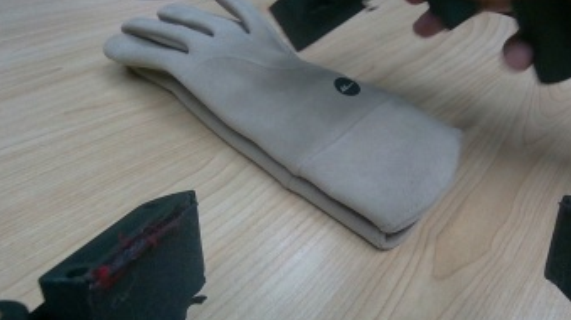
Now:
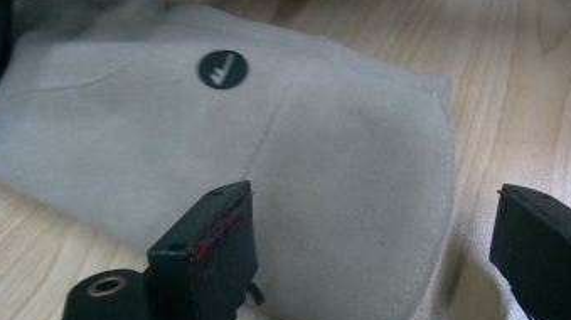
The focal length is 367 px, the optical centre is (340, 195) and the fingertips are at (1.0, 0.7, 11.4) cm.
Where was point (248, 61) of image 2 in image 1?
[360, 88]
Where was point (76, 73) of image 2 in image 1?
[273, 63]
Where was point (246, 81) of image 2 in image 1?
[357, 95]
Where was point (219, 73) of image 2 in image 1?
[344, 87]
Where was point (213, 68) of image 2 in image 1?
[342, 84]
